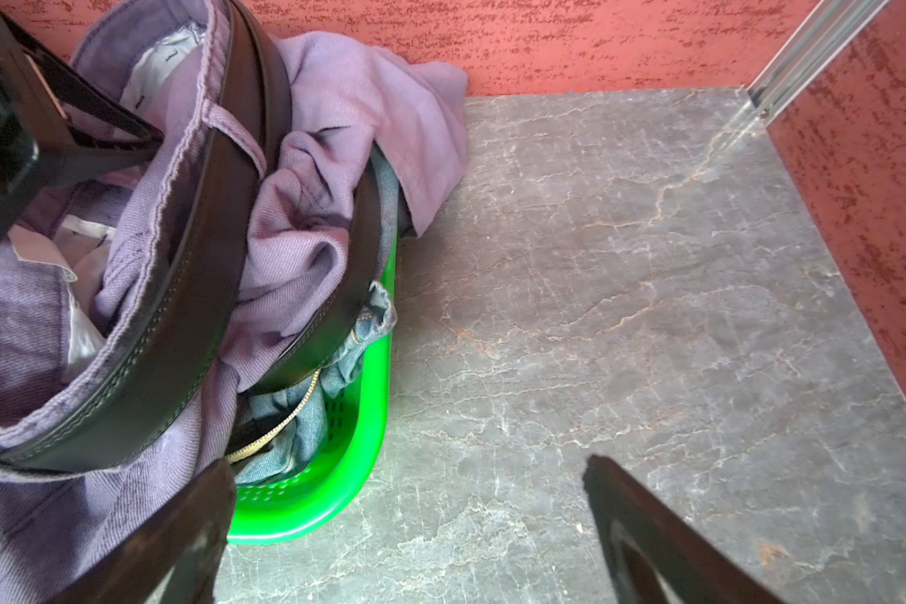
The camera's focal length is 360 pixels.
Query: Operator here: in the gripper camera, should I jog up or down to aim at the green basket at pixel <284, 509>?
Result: Move the hand down.
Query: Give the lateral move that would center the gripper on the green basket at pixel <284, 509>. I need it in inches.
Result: Estimate: 2.7 inches to the left.
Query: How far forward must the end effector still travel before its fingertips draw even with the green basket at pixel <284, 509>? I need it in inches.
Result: 2.5 inches from the fingertips.
